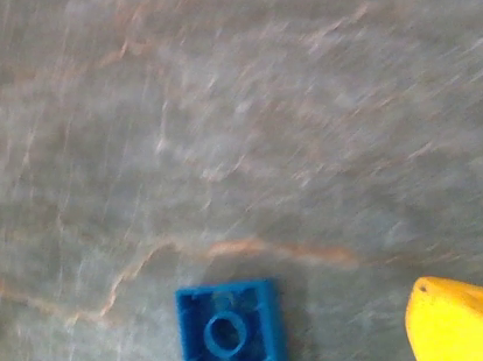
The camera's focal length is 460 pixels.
What two moves in the plane at right angles to the fingers would put the TCP in line with the blue lego @ (231, 360)? (in inches)
Right 0.7 in and down 2.6 in.
Give the along-axis distance from the fingertip plane to the blue lego @ (231, 360). (in inches)
Approximately 1.4 in.
